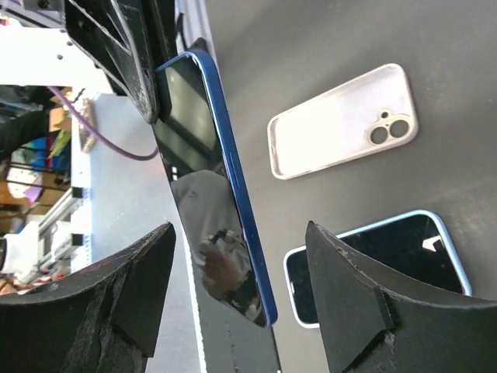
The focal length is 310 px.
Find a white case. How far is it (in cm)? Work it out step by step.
Position in the image: (321, 134)
Opposite edges: (269, 142), (411, 99)
Size in pixels = sqrt((411 - 269)^2 + (142 - 99)^2) = 148 px
Physical size: about 15.3 cm
Distance from the camera = focal length * physical size / size in pixels = 310 * 15.3 / 148 = 32.0 cm
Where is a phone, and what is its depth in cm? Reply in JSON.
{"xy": [194, 134], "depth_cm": 14.6}
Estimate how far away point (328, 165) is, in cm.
30.7
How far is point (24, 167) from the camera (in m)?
2.670
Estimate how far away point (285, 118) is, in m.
0.352
